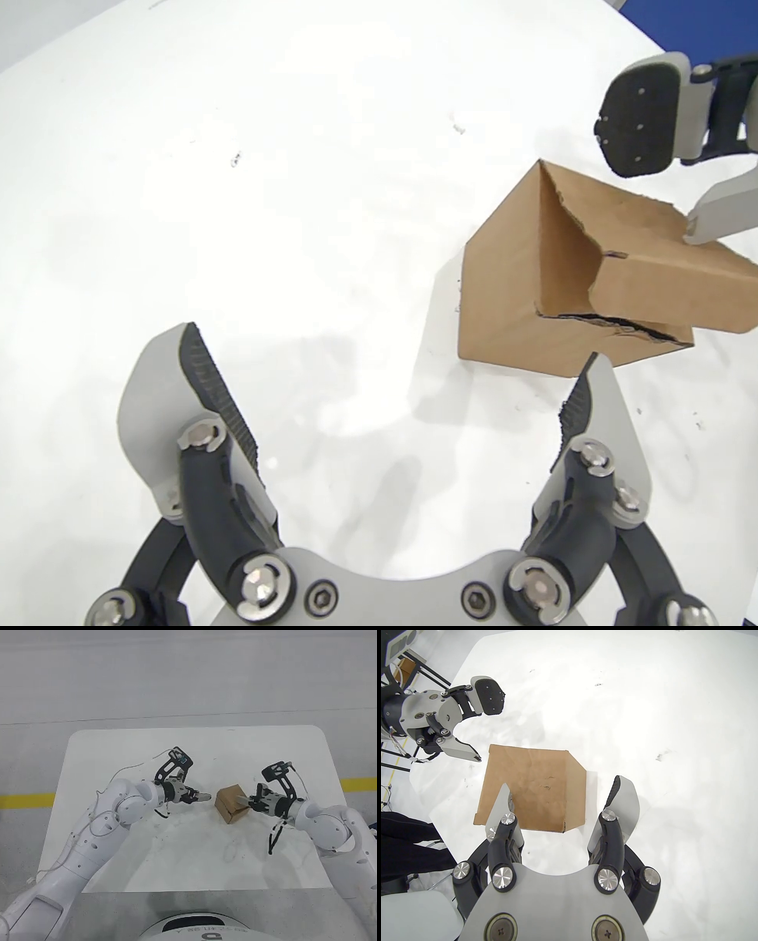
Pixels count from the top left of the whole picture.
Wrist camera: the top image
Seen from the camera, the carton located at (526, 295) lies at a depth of 15.7 centimetres.
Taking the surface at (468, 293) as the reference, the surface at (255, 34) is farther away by 4.9 centimetres.
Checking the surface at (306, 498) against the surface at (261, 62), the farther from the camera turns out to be the surface at (261, 62).
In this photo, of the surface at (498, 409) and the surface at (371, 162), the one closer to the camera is the surface at (498, 409).
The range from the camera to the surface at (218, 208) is 21.8 centimetres.
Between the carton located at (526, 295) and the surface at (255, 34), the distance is 26.7 centimetres.
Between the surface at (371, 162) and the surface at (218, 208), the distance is 10.2 centimetres.
